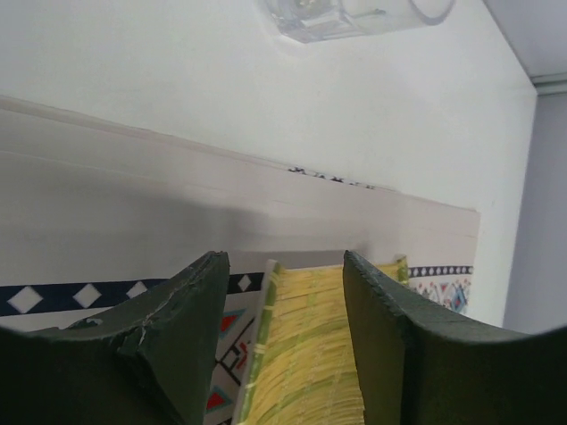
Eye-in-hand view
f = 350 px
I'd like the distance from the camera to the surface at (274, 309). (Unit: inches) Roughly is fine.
About 6 inches from the camera.
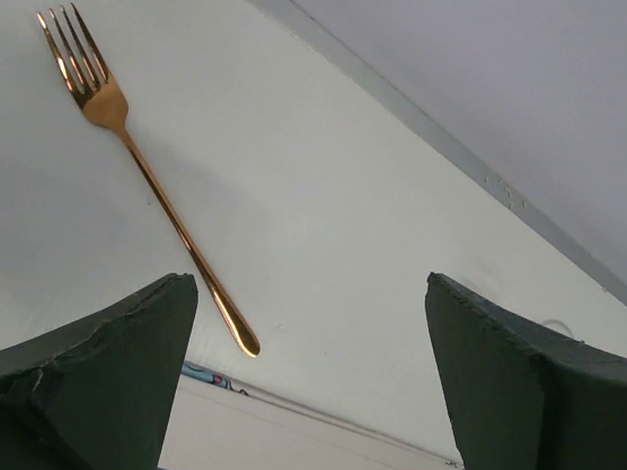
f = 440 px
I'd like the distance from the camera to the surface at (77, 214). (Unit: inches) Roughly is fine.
About 9 inches from the camera.
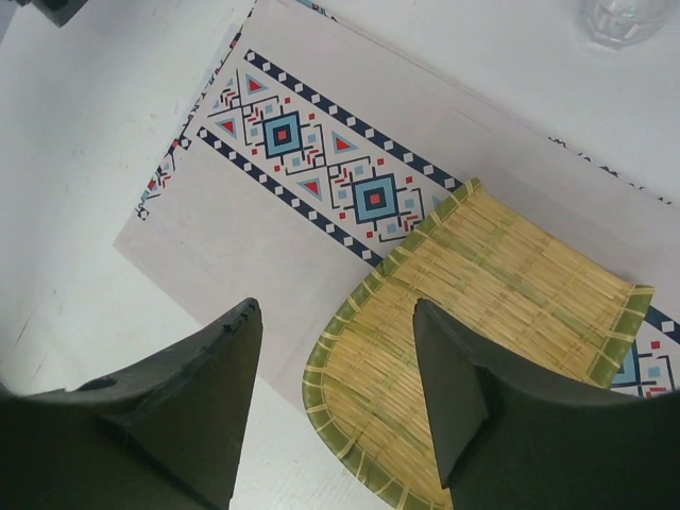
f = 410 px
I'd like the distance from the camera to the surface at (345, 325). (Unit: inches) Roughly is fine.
About 12 inches from the camera.
